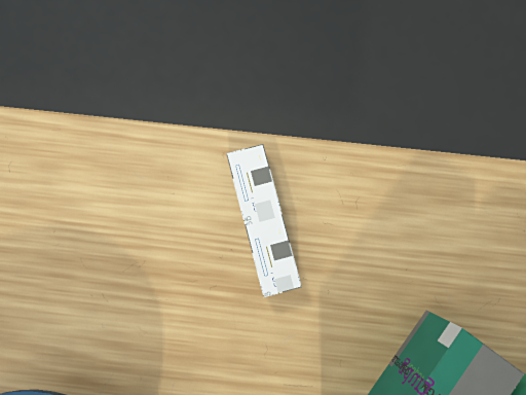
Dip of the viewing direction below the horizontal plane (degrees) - 85 deg
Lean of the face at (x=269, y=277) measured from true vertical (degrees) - 90 deg
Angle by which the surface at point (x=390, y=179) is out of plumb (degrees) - 90 deg
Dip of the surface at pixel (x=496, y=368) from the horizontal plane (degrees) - 0 deg
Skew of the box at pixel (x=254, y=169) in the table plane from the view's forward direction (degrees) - 14 deg
